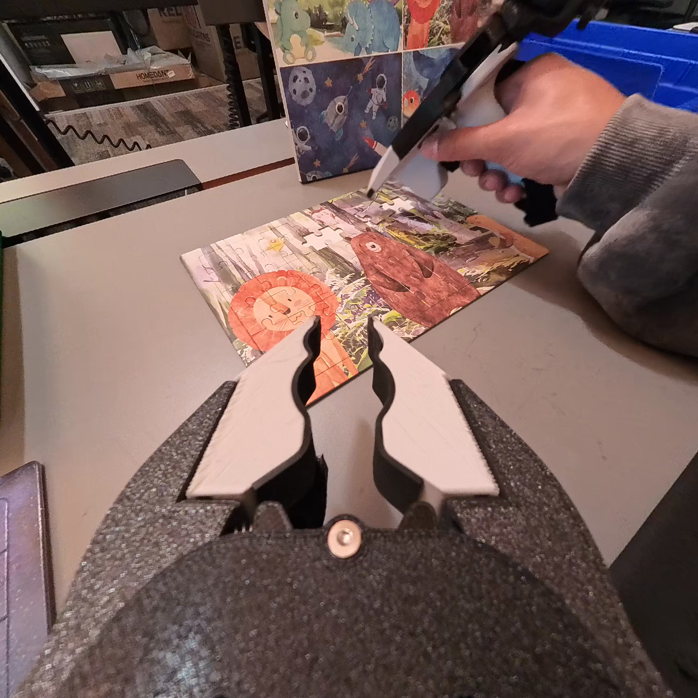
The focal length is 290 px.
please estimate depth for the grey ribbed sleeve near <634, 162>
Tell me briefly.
Looks like 172 mm.

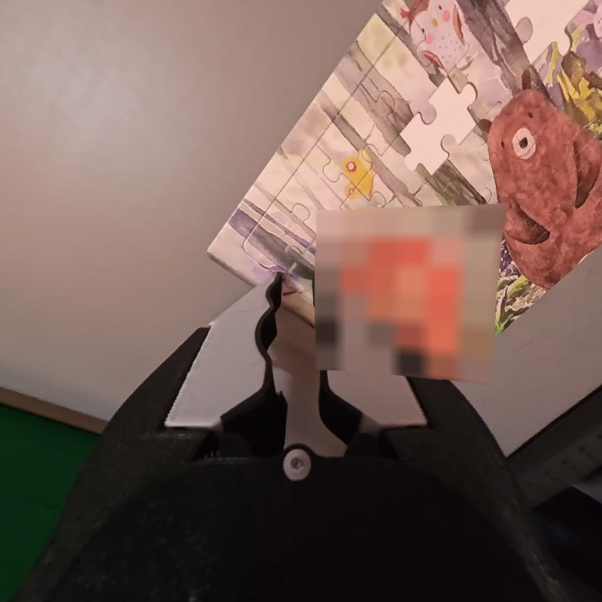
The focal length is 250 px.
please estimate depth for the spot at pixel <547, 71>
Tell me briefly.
Looks like 135 mm.

